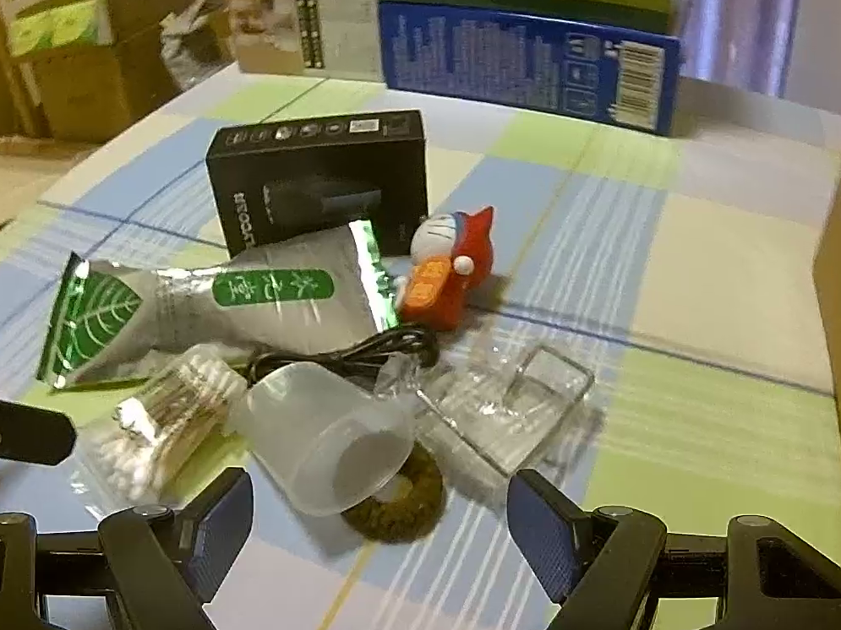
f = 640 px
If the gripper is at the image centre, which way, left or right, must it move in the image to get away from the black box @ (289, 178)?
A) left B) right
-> B
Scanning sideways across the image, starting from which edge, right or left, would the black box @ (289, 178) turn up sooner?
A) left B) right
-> A
